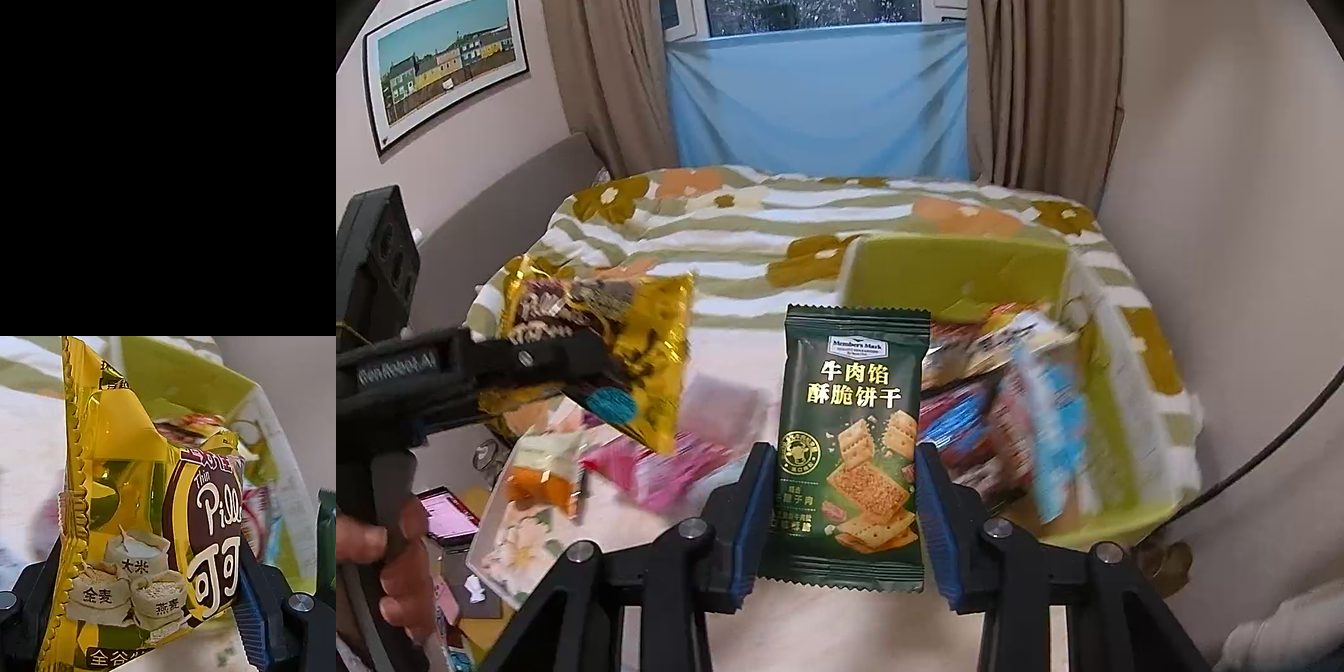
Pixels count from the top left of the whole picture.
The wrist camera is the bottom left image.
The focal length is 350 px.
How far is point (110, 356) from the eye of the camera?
0.320 meters

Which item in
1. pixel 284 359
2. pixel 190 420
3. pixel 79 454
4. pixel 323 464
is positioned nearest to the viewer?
pixel 79 454

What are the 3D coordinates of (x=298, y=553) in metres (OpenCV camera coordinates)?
(0.164, 0.066, 0.421)

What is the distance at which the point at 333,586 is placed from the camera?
0.172m

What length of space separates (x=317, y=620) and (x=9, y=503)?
313 millimetres

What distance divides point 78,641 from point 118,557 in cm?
2.3

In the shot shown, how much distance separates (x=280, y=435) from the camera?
46.0 cm

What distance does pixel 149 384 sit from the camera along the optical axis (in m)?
0.427

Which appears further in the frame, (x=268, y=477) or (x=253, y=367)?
(x=253, y=367)

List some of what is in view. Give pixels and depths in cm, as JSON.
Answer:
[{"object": "yellow foil snack bag", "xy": [131, 532], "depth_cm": 7.7}]

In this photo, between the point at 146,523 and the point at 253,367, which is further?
the point at 253,367

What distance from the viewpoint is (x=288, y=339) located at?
42.95 inches

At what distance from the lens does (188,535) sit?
0.273 ft

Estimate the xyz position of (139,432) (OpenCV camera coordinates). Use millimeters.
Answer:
(-6, -16, 77)

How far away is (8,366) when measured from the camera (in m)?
0.581

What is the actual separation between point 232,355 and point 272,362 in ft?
0.713

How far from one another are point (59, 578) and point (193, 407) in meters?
0.447

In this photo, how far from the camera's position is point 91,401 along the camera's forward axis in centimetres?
7.5
